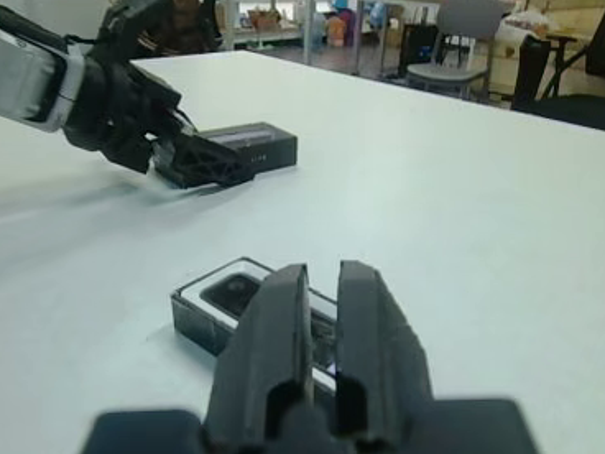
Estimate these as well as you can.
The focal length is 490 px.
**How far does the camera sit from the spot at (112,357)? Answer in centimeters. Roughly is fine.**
Maybe 22 cm.

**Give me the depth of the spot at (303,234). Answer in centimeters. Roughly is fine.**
Looks like 34 cm.

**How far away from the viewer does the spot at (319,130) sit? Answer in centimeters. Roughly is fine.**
It's roughly 59 cm from the lens.

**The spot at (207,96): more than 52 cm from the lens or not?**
Yes

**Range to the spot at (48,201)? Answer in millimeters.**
364 mm or so.

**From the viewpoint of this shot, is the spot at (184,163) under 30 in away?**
Yes

